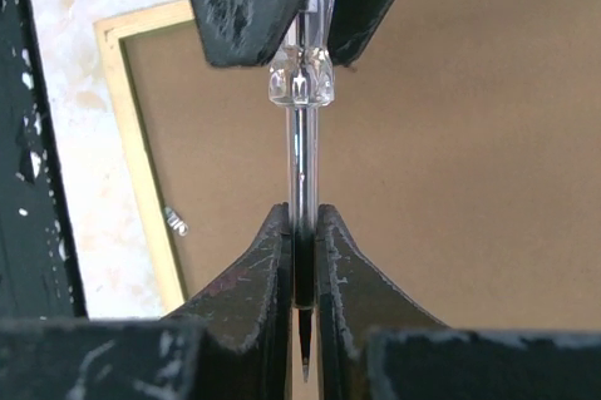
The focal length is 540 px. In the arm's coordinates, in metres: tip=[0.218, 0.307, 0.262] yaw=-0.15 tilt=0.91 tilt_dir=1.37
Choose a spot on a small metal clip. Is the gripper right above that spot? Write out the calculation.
Small metal clip: at (176, 225)
Going straight down, the gripper lands at: (292, 184)
Gap right in the image ≈ -0.082 m
Gap up in the image ≈ -0.030 m
Image right, in the arm's axes = (cos(yaw), sin(yaw)) = (cos(-0.15), sin(-0.15)) = (0.989, -0.149)
Image up, in the arm's axes = (-sin(yaw), cos(yaw)) = (0.149, 0.989)
Move = gap right × image right + gap up × image up = -0.082 × (0.989, -0.149) + (-0.030) × (0.149, 0.989) = (-0.086, -0.017) m
New position = tip + move = (0.218, 0.307) + (-0.086, -0.017) = (0.132, 0.290) m
Distance to move = √((-0.086)² + (-0.017)²) = 0.088 m
Lined up (within 0.02 m)? 0.088 ≥ 0.02, so no
